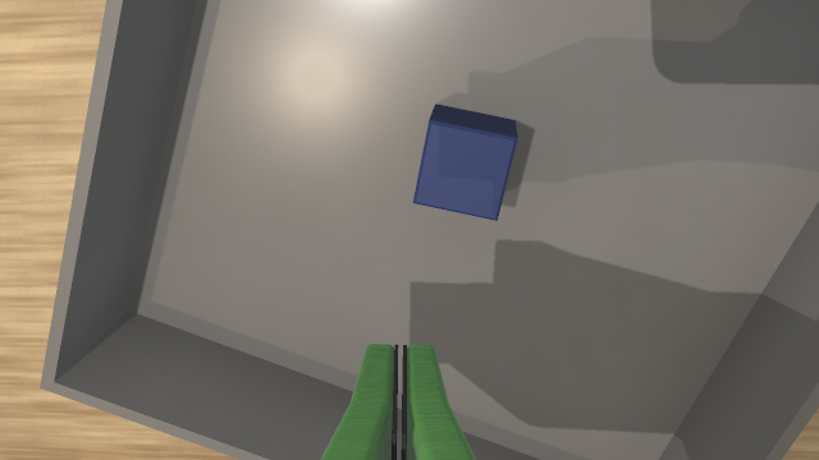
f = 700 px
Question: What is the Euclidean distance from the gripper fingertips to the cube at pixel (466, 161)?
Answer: 10.5 cm

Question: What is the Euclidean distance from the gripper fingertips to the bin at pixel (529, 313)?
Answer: 14.7 cm

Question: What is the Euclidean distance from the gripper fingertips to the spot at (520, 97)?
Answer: 14.3 cm

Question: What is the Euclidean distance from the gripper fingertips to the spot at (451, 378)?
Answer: 15.8 cm

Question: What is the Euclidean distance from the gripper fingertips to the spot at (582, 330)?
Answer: 15.8 cm

